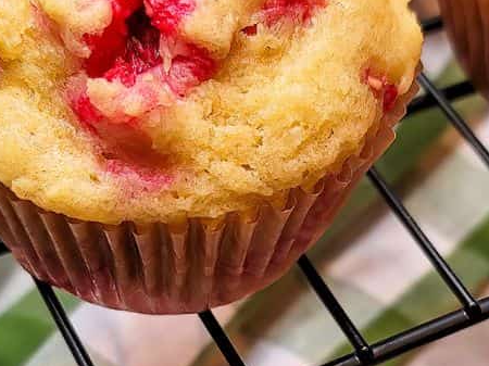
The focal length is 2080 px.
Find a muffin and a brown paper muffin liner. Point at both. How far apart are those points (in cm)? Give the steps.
Muffin: pixel (160, 66), depth ≈ 28.7 cm
Brown paper muffin liner: pixel (173, 250), depth ≈ 29.7 cm
Offset in the image plane ≈ 2.6 cm
Depth offset = 29.7 - 28.7 = 1.0 cm
Total distance = √(offset in the image plane² + depth offset²) = √(2.6² + 1.0²) = 2.8 cm
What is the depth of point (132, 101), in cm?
28.2
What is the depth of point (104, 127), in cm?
28.5
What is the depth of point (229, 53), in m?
0.291
